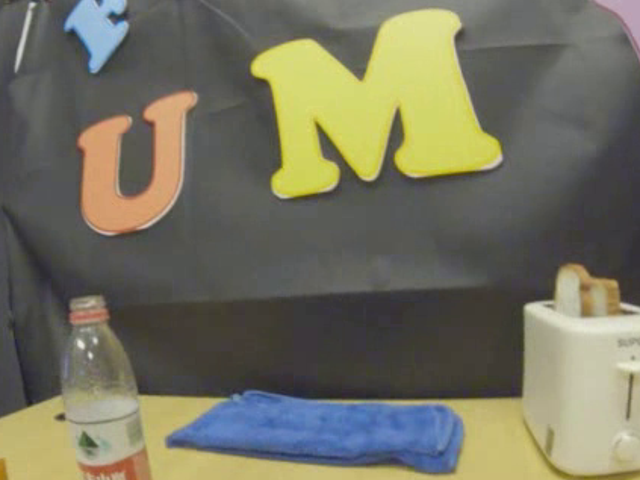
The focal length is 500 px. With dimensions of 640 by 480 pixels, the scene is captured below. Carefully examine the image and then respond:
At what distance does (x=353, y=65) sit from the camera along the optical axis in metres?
0.74

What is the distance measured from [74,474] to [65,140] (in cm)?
92.2

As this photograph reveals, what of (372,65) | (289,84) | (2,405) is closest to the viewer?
(372,65)

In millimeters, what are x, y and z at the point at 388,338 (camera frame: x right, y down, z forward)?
(100, 158, 682)

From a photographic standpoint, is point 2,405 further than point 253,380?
Yes

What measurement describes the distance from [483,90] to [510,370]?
0.44 metres

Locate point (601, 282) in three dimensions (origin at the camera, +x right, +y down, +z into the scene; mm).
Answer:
(293, 30, 442)

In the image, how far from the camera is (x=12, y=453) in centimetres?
50.3

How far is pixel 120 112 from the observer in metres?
0.98

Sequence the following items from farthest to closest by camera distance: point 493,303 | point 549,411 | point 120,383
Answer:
point 493,303, point 549,411, point 120,383

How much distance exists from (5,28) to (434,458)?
167.7 cm

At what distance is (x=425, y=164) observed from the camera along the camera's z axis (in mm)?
673

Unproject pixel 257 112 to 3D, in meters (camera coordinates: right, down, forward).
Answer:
(-0.100, -0.258, 0.825)

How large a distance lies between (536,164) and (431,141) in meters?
0.15

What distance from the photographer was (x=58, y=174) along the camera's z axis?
1.03 m

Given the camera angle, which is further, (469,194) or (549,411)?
(469,194)

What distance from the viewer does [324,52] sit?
2.501 feet

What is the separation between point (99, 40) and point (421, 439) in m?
1.23

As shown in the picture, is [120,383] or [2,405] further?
[2,405]

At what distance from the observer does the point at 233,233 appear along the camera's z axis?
80.7 cm

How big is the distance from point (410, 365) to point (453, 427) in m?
0.18

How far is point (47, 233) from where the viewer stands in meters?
0.99

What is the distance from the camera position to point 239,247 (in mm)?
798
